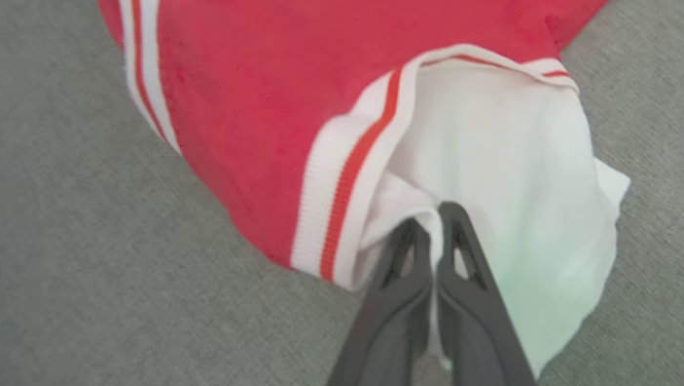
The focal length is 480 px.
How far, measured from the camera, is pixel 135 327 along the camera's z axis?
0.692ft

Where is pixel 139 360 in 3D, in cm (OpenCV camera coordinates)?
(-7.6, 6.3, 20.8)

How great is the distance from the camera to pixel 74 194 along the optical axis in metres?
0.229

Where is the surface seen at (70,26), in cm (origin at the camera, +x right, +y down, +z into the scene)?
(-13.2, -8.2, 25.1)

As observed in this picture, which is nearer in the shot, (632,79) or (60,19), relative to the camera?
(632,79)

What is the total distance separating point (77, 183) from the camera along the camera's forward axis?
0.754ft

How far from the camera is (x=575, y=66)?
21.1 cm

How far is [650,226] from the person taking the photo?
0.615 ft

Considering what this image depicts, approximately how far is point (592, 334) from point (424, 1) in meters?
0.156

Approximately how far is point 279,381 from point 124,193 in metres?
0.103

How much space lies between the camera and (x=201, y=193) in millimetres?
218

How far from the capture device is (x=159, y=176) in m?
0.223

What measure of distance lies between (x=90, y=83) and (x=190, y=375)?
139 mm

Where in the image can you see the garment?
(293, 26)

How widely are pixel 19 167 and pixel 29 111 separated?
27 mm

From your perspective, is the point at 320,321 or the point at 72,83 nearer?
the point at 320,321

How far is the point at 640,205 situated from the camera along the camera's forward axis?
190 millimetres
